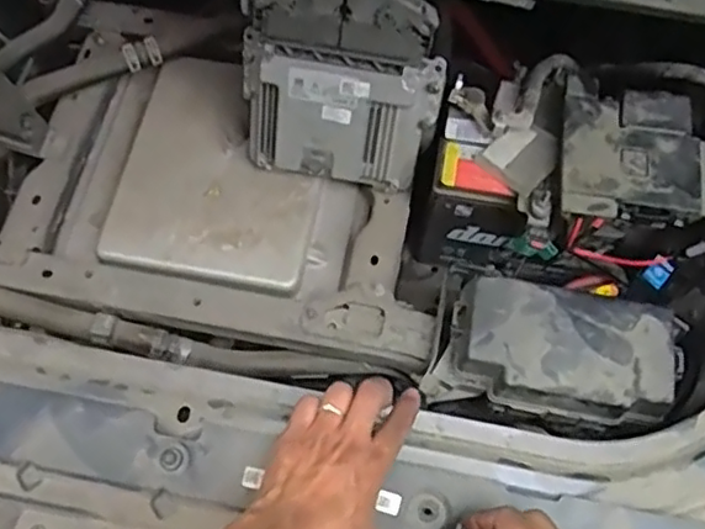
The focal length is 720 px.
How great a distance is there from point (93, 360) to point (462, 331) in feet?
1.106

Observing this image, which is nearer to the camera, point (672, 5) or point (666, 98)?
point (672, 5)

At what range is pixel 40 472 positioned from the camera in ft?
1.935

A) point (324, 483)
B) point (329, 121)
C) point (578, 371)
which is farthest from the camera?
point (329, 121)

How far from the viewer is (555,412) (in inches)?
26.22

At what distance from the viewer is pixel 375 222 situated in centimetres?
77.0

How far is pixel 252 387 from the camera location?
0.620 m

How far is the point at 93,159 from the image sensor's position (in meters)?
0.825

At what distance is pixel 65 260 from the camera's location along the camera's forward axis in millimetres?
748

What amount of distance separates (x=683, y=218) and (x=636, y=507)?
27.1 cm

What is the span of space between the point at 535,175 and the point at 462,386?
216 millimetres

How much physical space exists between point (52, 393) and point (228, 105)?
383 mm

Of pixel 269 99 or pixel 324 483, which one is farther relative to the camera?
pixel 269 99

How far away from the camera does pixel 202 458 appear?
579 millimetres

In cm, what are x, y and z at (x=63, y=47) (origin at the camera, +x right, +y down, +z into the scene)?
(-34.5, -25.9, 85.4)

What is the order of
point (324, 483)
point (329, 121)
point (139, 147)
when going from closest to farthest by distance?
point (324, 483) < point (329, 121) < point (139, 147)

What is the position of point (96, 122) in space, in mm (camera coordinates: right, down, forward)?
(-297, -165, 833)

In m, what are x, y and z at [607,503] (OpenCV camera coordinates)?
(0.199, 0.187, 0.567)

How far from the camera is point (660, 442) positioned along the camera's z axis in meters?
0.595

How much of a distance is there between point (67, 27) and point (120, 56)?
0.072 meters

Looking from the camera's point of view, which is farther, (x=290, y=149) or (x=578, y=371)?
(x=290, y=149)

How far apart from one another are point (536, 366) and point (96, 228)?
485 millimetres

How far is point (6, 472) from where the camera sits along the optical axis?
585 mm
